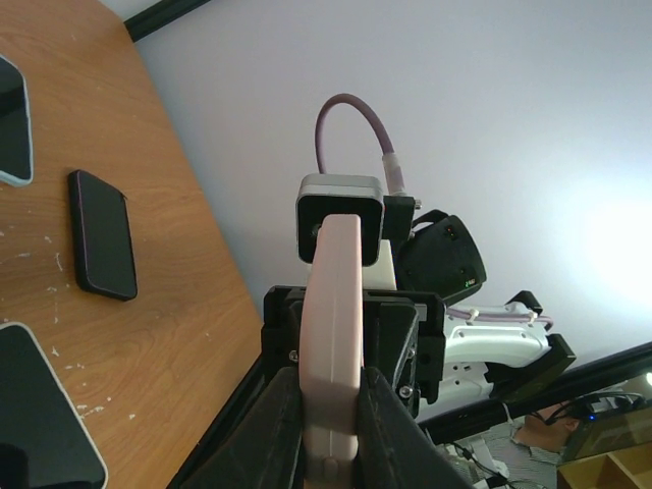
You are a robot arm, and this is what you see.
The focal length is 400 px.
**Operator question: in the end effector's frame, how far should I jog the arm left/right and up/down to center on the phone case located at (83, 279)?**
Left 10in, down 5in.

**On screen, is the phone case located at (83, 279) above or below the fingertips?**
Above.

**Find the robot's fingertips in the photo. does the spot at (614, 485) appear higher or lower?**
Lower.

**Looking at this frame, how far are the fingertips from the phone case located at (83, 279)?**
15in.

